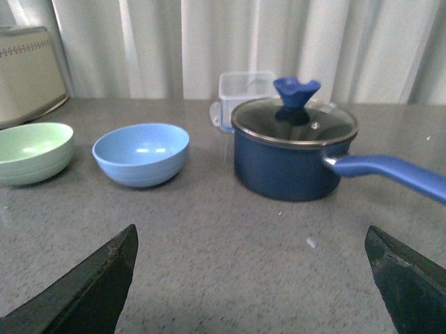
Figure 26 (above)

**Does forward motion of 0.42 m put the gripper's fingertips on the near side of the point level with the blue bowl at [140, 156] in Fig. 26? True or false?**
False.

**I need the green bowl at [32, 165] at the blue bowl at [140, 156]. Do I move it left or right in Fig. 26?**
Right.

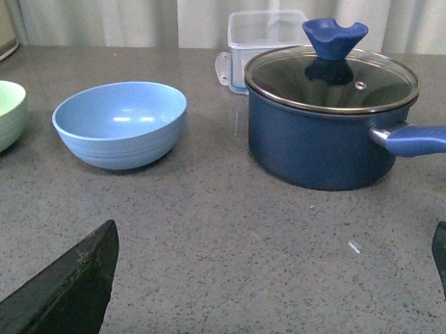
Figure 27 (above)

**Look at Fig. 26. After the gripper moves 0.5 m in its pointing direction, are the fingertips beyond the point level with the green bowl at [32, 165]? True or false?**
True.

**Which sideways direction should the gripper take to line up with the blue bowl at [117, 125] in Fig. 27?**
Left.

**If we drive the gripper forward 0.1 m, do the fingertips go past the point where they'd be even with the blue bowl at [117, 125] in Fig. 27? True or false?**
False.

